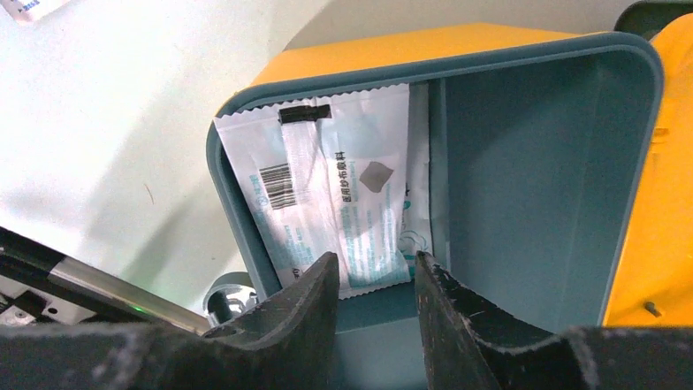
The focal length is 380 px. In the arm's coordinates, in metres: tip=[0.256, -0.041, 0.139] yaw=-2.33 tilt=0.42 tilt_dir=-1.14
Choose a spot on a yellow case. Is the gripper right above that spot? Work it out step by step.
Yellow case: at (682, 271)
Where the gripper would land: (371, 237)
Gap right in the image: about 0.240 m
Gap up in the image: about -0.086 m
Image right, in the arm's axes = (cos(yaw), sin(yaw)) = (cos(-2.33), sin(-2.33)) = (-0.688, -0.725)
Image up, in the arm's axes = (-sin(yaw), cos(yaw)) = (0.725, -0.688)
Move = gap right * image right + gap up * image up = 0.240 * (-0.688, -0.725) + (-0.086) * (0.725, -0.688) = (-0.227, -0.115) m
Target = tip + move = (0.256, -0.041) + (-0.227, -0.115) = (0.029, -0.156) m
Distance to move = sqrt((-0.227)^2 + (-0.115)^2) = 0.254 m
Lined up (within 0.02 m)? 0.254 >= 0.02, so no
